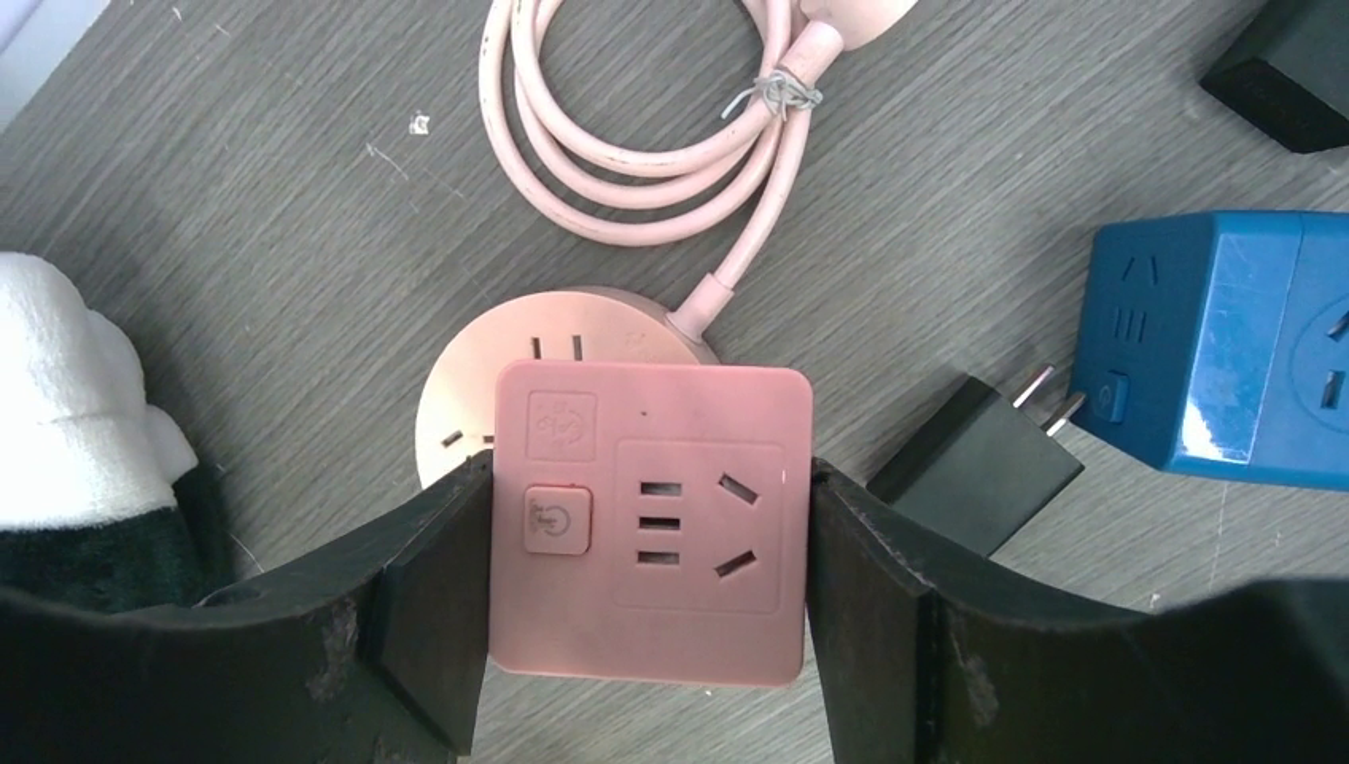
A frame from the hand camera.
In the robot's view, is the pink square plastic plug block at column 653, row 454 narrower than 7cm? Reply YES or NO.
YES.
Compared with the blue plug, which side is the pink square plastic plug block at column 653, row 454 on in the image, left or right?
Left.
